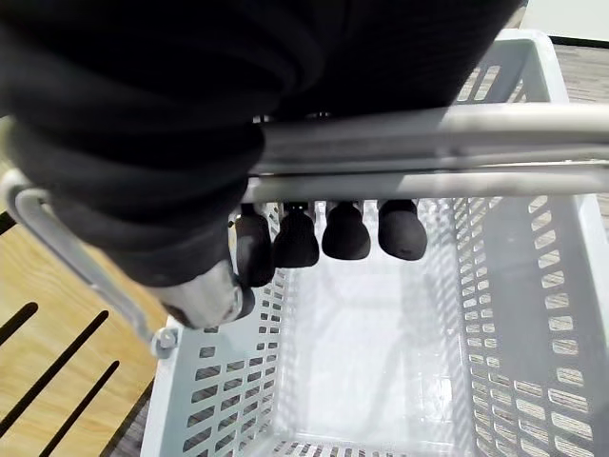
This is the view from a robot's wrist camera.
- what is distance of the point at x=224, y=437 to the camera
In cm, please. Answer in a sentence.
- The distance from the camera to the point at x=224, y=437 is 23.4 centimeters.
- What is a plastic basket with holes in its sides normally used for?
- Holding or carrying things, such as laundry
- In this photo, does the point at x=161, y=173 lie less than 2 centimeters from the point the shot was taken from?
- Nope.
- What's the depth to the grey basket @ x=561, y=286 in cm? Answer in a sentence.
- The grey basket @ x=561, y=286 sits 17.2 centimeters from the camera.
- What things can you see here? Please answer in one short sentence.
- I can see a black robotic hand gripping the handle of a pale plastic basket, with a slotted wooden surface to the left.
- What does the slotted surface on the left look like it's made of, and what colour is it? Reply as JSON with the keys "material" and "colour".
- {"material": "wood", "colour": "light brown"}
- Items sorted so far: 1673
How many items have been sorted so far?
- 1673 items
